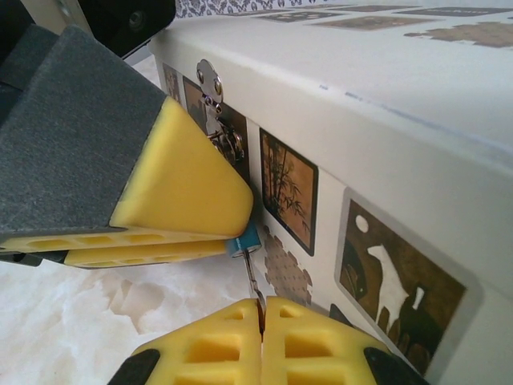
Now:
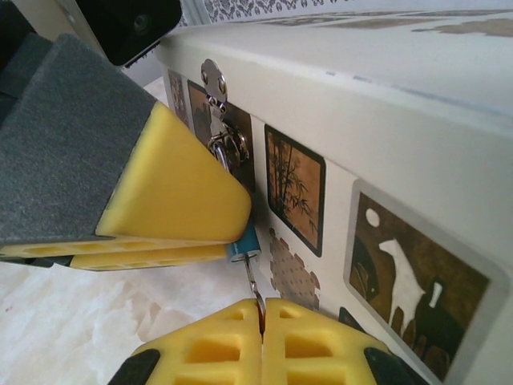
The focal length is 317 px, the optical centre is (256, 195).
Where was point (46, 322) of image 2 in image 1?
[9, 312]
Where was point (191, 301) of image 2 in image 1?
[163, 274]
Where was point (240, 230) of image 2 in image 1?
moved
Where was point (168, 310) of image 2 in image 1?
[140, 283]
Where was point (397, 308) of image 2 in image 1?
moved
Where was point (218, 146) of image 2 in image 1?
moved
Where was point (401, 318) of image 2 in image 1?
moved
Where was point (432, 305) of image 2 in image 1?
moved
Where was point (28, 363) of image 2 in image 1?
out of view
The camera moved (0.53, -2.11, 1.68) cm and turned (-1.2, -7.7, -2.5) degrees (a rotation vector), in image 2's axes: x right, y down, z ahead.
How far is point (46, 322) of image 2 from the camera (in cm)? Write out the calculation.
In image 1: (9, 312)
Lens distortion: small
Corrected for the turn = (9, 312) rotated by (1.2, 7.7, 2.5) degrees = (69, 286)
Parallax in y = 286 - 322 = -36 px
Pixels from centre = 286 - 195 = 91 px
Depth = (focal length * move down - pixels from centre * move ahead) / parallax = (317 * (-2.11) - 91 * 1.68) / (-36) = (-668.87 - 152.88) / (-36) = -821.75 / (-36) = 22.8 cm
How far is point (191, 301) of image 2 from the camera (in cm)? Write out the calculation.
In image 1: (163, 274)
Lens distortion: small
Corrected for the turn = (163, 274) rotated by (1.2, 7.7, 2.5) degrees = (205, 262)
Parallax in y = 262 - 301 = -39 px
Pixels from centre = 262 - 195 = 67 px
Depth = (focal length * move down - pixels from centre * move ahead) / parallax = (317 * (-2.11) - 67 * 1.68) / (-39) = (-668.87 - 112.56) / (-39) = -781.43 / (-39) = 20.0 cm
